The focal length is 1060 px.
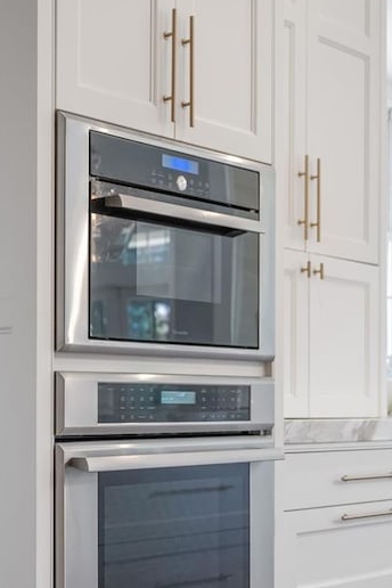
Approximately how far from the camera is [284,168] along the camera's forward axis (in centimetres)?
265

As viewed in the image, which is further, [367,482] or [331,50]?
[331,50]

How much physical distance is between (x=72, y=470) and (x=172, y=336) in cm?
40

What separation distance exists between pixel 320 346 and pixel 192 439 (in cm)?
115

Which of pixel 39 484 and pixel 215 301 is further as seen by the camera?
pixel 215 301

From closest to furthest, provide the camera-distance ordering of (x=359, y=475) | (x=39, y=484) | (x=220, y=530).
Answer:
(x=39, y=484)
(x=220, y=530)
(x=359, y=475)

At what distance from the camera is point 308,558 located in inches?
106

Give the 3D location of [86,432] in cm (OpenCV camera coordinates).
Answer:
(-22, 27, 207)

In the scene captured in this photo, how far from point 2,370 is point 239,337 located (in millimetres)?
619

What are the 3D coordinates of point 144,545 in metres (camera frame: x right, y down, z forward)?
(-0.11, 0.52, 2.17)

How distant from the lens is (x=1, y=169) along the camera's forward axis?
212 centimetres

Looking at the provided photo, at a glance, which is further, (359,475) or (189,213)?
(359,475)

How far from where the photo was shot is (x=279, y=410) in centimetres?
258

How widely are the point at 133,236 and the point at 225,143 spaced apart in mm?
419

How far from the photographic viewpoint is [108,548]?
6.85 feet

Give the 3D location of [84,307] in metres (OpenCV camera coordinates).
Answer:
(-0.22, 0.03, 2.07)

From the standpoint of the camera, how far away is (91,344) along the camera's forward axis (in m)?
2.08

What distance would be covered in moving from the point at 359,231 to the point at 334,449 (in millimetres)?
998

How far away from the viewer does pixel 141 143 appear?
7.39 feet

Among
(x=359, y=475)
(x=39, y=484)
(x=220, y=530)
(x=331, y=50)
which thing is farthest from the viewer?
(x=331, y=50)

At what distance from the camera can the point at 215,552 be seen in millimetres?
2352

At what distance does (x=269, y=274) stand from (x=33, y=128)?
0.75m

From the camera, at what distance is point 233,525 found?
2403mm
